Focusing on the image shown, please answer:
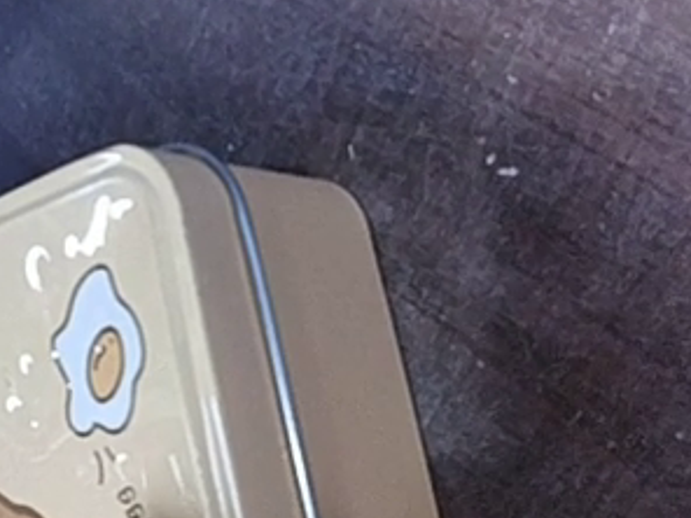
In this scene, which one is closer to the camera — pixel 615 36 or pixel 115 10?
pixel 615 36

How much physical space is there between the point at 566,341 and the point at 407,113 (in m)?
0.047

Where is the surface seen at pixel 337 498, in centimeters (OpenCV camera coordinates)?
(-0.1, 3.1, 9.8)

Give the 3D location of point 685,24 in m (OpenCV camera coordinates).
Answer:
(0.054, -0.034, 0.112)

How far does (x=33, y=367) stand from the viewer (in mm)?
105

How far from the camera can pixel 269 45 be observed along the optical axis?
14.7 cm

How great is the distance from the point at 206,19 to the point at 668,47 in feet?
0.296

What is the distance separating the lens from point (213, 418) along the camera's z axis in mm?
89

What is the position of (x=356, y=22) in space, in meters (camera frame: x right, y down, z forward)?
(0.002, -0.042, 0.138)

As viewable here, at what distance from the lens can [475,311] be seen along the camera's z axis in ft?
0.422

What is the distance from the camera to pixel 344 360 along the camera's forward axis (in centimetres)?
10.9

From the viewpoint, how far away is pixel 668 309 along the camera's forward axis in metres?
0.114

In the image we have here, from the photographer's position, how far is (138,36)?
16.3cm

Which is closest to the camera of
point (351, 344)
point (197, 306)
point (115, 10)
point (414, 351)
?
point (197, 306)

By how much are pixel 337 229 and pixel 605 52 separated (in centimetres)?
5.1

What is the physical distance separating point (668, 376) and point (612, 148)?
1.42 inches

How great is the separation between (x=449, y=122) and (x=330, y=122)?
23 mm

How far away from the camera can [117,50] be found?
0.165 meters

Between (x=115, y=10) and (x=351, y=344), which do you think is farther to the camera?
(x=115, y=10)

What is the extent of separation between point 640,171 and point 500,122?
0.080ft

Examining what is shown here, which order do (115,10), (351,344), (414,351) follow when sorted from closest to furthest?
1. (351,344)
2. (414,351)
3. (115,10)

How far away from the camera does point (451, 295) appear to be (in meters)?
0.131
